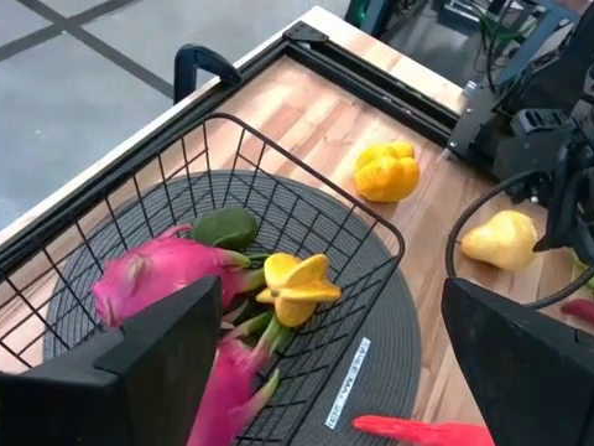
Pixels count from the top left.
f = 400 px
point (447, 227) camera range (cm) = 54.7
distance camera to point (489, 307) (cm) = 8.5
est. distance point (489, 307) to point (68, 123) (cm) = 193.7
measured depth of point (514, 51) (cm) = 247.2
